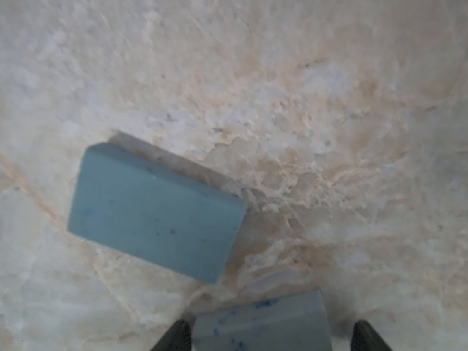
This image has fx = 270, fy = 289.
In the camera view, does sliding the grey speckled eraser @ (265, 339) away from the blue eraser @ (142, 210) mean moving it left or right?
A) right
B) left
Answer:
A)
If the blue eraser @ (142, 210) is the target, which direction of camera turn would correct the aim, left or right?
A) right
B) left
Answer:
B)
